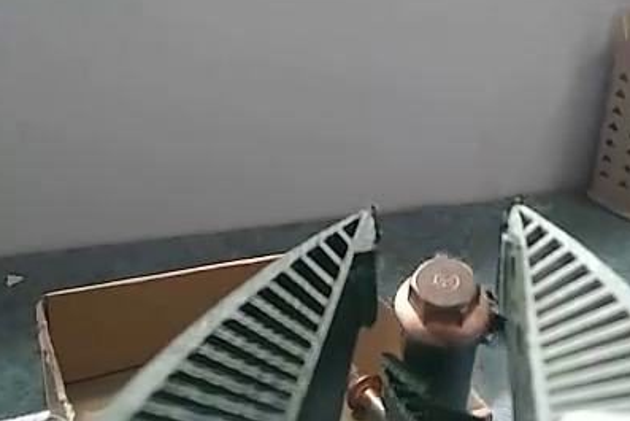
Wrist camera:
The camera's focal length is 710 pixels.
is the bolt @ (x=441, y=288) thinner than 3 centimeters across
yes

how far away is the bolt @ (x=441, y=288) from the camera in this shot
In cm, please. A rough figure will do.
approx. 16 centimeters

